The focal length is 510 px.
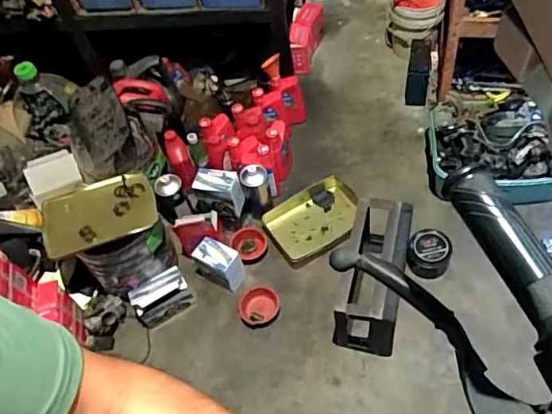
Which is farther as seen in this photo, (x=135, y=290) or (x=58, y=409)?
(x=135, y=290)

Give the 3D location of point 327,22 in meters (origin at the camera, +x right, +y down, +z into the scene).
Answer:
(0.237, -0.838, 2.323)

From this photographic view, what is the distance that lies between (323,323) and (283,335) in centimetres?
12.7

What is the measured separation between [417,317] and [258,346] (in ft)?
1.568

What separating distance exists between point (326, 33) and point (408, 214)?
1126mm

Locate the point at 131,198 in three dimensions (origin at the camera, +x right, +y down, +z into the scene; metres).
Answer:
(-0.422, -0.025, 1.525)

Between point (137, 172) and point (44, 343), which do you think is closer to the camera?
point (44, 343)

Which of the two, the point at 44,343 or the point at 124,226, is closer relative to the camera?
the point at 44,343

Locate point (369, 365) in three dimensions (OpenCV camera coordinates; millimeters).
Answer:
(265, 447, 1408)

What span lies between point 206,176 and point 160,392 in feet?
4.137

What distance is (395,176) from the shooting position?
1824 mm

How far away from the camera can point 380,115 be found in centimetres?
191.2

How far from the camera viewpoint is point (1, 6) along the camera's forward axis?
72.73 inches

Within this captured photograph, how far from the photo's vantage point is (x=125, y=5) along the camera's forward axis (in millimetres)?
1793

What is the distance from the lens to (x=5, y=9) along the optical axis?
185.6cm

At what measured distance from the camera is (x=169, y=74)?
6.719 feet

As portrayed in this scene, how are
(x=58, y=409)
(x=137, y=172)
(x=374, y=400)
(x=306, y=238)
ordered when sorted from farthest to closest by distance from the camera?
(x=306, y=238) > (x=137, y=172) > (x=374, y=400) > (x=58, y=409)

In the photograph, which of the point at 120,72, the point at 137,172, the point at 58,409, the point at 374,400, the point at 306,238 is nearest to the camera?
the point at 58,409

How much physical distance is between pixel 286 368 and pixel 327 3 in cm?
165.4

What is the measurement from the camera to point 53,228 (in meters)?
1.554

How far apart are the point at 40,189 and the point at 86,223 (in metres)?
0.267

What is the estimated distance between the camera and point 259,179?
63.97 inches

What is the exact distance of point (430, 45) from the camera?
6.675 ft
